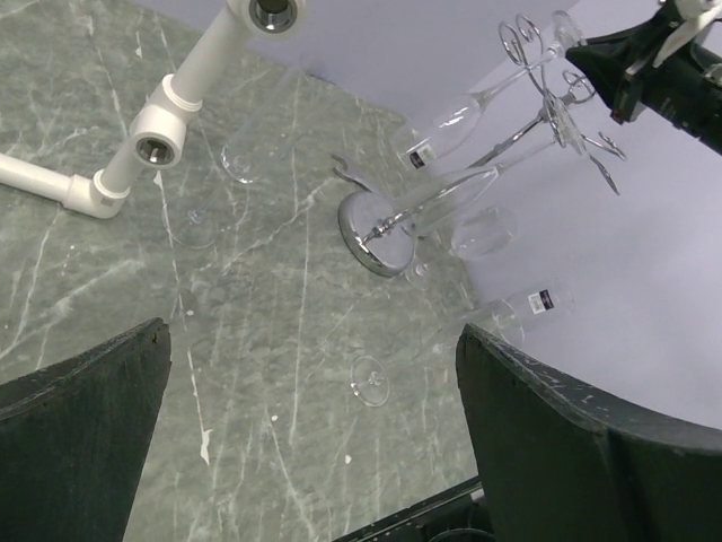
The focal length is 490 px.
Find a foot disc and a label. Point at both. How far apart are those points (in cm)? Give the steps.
Foot disc: at (368, 381), depth ≈ 63.5 cm
Label: at (533, 306), depth ≈ 62.5 cm
Difference in the image plane ≈ 23.3 cm
Depth difference = 63.5 − 62.5 = 1.0 cm
Total distance = √(difference in the image plane² + depth difference²) = √(23.3² + 1.0²) = 23.3 cm
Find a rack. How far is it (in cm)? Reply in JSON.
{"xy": [378, 232], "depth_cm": 75.9}
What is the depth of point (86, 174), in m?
0.498
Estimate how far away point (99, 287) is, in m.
0.457
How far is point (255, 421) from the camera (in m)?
0.503
